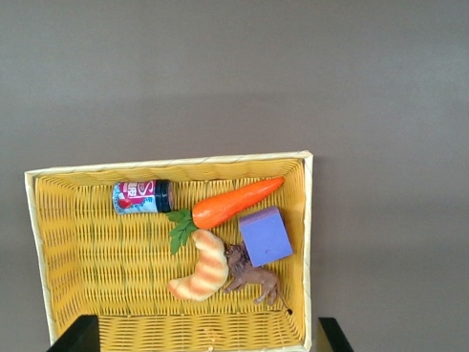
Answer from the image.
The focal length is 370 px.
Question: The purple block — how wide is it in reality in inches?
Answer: 2.3

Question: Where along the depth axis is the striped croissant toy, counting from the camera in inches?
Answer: 21.5

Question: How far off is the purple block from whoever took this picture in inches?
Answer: 19.9

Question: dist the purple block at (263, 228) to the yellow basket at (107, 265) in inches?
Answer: 10.3

